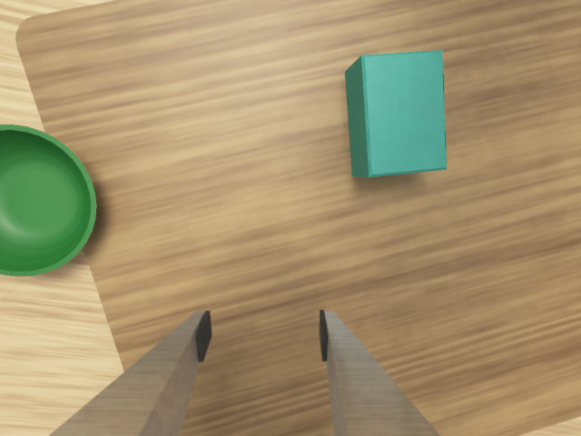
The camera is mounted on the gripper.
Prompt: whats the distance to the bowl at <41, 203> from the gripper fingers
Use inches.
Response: About 7.1 inches from the bowl at <41, 203>.

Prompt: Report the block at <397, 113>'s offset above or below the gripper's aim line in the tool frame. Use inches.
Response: Nudge it 2.6 inches up.

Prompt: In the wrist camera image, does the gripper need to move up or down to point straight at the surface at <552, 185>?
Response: Move the hand up.

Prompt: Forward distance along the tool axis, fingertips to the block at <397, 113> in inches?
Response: Approx. 4.2 inches.

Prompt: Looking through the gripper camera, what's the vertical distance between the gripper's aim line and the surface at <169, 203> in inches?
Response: Looks like 0.4 inches up.

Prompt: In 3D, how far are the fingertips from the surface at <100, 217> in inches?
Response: About 6.3 inches.

